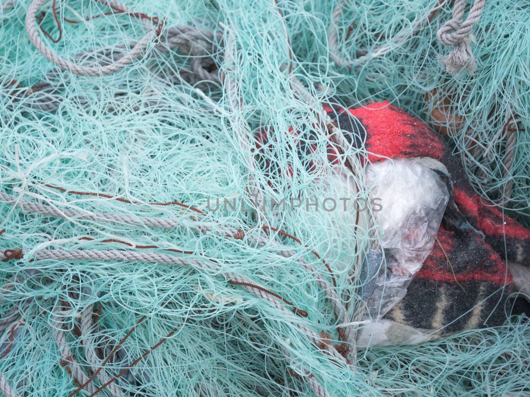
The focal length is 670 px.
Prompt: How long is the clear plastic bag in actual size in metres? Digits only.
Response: 0.220

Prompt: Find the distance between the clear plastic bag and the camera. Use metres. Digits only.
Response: 0.788

